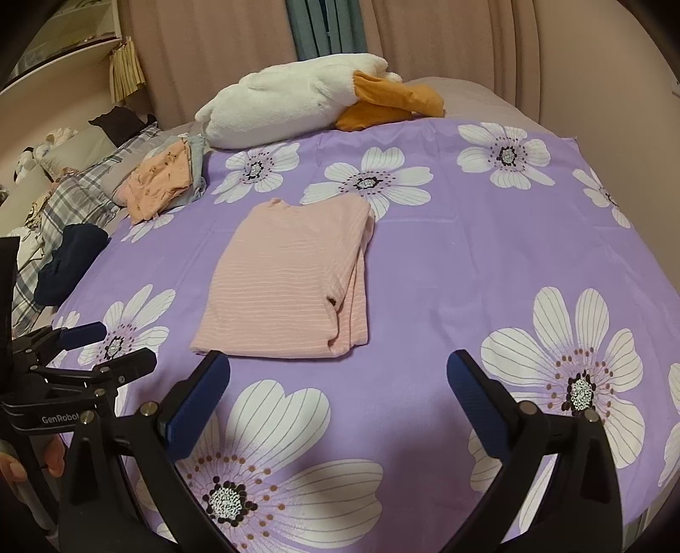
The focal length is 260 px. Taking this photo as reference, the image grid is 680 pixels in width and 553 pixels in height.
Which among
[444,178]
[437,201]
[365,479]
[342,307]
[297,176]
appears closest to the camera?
[365,479]

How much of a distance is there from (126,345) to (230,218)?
0.987ft

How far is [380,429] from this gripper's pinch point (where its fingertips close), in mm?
103

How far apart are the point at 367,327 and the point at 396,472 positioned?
0.140m

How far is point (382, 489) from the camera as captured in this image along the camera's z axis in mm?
147

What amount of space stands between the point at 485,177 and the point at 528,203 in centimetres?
10.6

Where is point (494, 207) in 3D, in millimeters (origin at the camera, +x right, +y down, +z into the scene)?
(243, -112, 353)

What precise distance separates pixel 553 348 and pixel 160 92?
6.611ft

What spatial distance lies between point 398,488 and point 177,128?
1.617 meters

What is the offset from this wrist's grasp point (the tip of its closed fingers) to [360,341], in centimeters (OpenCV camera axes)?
(1.7, 2.2, 10.7)

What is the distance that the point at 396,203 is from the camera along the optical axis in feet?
1.303

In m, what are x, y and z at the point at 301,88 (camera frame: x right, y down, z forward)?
(-0.088, -0.424, 0.467)

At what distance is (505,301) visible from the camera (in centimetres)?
24.0

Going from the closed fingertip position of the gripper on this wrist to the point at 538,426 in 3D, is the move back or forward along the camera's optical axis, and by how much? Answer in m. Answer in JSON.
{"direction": "back", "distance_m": 0.076}

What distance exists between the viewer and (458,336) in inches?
8.91

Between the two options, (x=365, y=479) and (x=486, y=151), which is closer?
(x=365, y=479)

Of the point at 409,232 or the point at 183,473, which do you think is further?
the point at 409,232

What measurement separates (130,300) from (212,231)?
0.208m

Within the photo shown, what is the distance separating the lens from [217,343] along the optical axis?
0.250 metres

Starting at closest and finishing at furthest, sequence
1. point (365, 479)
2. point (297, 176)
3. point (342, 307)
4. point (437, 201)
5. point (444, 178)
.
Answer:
point (365, 479) → point (342, 307) → point (437, 201) → point (444, 178) → point (297, 176)

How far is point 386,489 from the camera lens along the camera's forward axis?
0.479ft

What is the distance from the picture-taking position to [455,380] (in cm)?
10.2

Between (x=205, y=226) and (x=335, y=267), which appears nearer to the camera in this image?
(x=335, y=267)

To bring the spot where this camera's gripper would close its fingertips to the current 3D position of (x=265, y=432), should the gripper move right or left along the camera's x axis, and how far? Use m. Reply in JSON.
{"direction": "left", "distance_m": 0.067}

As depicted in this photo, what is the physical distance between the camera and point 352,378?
0.219 metres

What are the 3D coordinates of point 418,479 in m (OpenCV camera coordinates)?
(0.058, 0.150, 0.147)

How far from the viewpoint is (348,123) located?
1.733 ft
